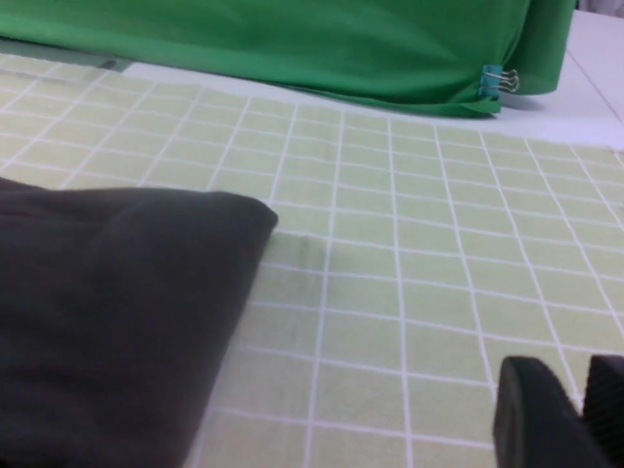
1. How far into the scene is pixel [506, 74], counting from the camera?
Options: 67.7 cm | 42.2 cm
67.7 cm
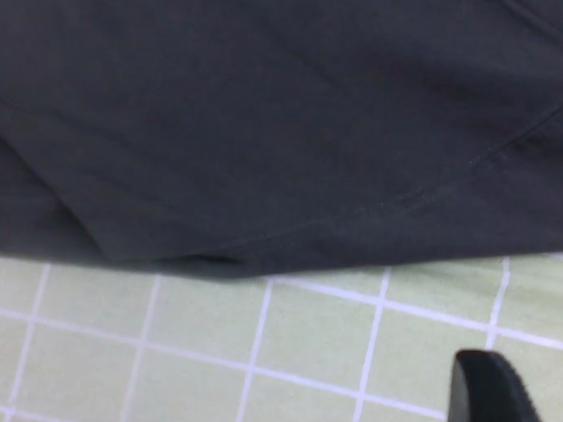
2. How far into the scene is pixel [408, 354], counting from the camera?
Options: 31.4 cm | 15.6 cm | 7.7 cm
31.4 cm
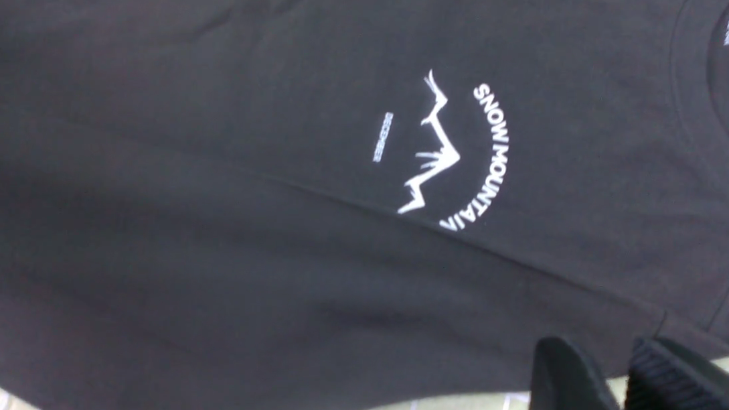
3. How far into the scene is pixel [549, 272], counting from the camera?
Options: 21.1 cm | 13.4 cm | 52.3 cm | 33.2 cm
33.2 cm
